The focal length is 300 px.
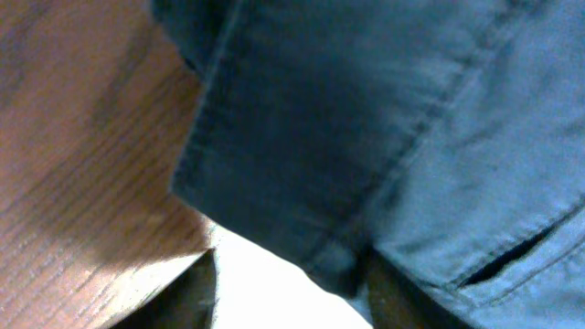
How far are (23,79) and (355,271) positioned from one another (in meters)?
0.12

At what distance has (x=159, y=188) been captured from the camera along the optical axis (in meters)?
0.10

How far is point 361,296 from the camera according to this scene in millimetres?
106

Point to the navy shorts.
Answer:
(302,119)

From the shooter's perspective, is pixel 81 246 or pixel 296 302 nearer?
pixel 81 246

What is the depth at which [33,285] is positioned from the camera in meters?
0.09

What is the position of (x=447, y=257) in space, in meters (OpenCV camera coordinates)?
(0.062, 0.037, 0.115)

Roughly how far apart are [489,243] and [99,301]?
0.14 m

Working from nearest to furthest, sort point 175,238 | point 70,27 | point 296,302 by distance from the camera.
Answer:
point 70,27
point 175,238
point 296,302

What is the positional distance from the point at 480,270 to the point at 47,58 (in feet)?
0.55

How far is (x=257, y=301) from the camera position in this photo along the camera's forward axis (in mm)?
116

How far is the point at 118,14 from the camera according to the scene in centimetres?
8.2

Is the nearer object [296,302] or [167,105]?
[167,105]

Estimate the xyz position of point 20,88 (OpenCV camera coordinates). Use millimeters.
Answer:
(-72, -20, 79)

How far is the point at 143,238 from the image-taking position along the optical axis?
0.320 ft

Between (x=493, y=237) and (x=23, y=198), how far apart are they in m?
0.16

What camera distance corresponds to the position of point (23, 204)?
8.5 centimetres

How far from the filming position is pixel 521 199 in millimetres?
114
